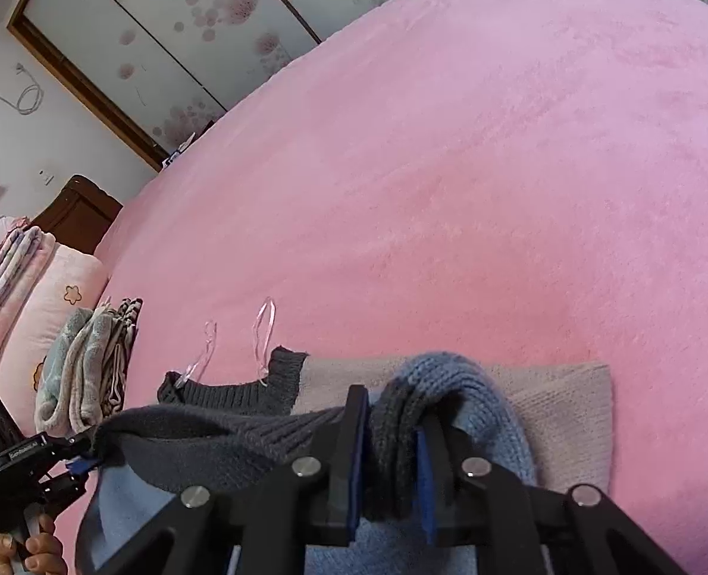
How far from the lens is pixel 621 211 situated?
147 millimetres

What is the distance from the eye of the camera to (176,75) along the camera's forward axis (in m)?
1.756

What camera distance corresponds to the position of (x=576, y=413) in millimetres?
109

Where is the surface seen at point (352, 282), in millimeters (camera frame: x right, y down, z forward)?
(-1, -4, 246)

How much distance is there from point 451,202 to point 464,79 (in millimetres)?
182

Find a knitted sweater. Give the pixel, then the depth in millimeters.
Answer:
[560,398], 115 millimeters

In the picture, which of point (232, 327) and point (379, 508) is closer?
point (379, 508)

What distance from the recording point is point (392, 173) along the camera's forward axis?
0.290 meters

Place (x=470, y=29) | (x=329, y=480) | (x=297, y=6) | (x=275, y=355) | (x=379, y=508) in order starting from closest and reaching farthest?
(x=329, y=480)
(x=379, y=508)
(x=275, y=355)
(x=470, y=29)
(x=297, y=6)

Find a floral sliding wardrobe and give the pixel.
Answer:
(179,11)

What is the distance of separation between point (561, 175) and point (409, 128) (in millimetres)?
173

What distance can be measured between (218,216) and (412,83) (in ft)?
1.120

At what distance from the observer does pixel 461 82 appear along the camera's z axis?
31.2 cm

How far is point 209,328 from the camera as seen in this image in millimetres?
348

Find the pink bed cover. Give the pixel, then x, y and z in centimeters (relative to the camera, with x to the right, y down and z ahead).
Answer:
(507, 160), at (10.0, -8.6, 21.6)

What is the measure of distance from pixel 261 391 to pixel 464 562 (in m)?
0.176

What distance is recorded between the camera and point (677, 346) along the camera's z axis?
10.2cm

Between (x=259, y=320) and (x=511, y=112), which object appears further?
(x=259, y=320)

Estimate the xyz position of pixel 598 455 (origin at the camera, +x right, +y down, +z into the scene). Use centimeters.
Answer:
(8.6, 6.0, 9.8)

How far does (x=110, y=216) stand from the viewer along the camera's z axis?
1649 mm
